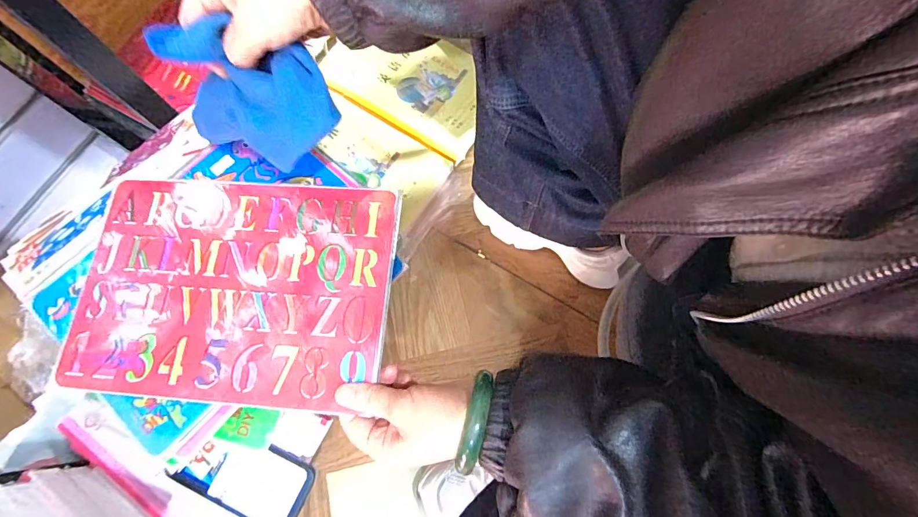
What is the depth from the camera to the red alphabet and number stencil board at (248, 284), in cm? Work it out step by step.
Edge pixels: (77, 303), (388, 301)
Actual size across the view ≈ 26.4 cm
Apparent size = sqrt((388 - 77)^2 + (303 - 301)^2) = 311 px
Focal length ≈ 420 px
Depth = focal length * actual size / apparent size = 420 * 26.4 / 311 = 35.7 cm
